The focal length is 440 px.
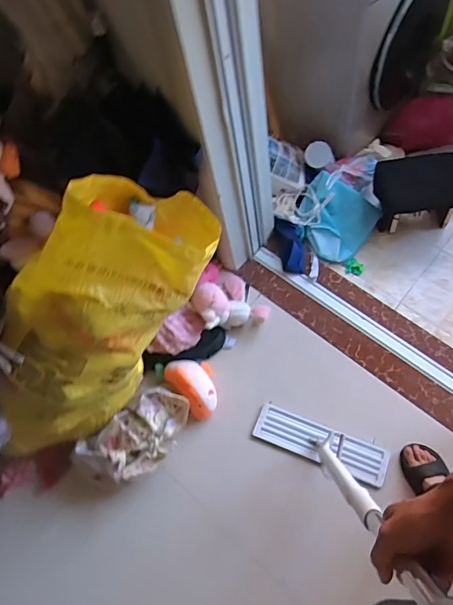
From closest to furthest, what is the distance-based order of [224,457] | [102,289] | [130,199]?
[102,289] → [130,199] → [224,457]

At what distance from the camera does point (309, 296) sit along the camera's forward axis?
161.3cm

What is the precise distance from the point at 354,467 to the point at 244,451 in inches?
13.55

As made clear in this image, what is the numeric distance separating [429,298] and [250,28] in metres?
1.08

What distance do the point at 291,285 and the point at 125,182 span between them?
785mm

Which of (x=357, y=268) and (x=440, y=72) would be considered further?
(x=440, y=72)

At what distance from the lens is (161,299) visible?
1.11 m

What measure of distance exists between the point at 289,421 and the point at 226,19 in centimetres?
111.7

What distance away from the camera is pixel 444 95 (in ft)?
6.61

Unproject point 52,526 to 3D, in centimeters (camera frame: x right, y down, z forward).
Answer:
(-54.2, 70.4, 147.7)

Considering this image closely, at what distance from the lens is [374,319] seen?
1.52m

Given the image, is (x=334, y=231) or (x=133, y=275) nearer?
(x=133, y=275)

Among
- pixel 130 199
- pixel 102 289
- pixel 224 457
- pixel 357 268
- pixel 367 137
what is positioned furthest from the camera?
pixel 367 137

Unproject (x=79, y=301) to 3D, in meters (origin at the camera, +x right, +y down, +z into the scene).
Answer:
(-0.326, -0.003, 1.035)

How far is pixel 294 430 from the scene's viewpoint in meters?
1.39

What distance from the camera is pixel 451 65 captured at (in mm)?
2033

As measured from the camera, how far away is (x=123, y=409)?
1389mm

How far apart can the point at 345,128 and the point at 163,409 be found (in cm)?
147.4

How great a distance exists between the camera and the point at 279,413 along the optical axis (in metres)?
1.41

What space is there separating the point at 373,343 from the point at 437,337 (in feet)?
0.74

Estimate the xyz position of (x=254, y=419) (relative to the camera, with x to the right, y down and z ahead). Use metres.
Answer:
(0.095, 0.380, 1.435)

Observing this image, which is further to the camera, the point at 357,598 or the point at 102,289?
the point at 357,598

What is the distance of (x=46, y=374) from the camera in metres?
1.16
